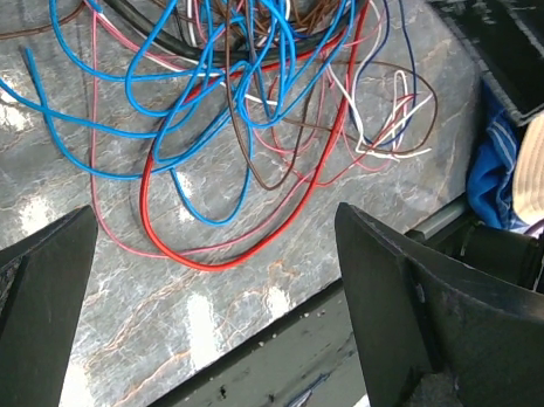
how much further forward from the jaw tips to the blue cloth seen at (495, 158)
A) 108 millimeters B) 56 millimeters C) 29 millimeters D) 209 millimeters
D) 209 millimeters
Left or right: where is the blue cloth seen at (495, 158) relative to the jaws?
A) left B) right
B) right
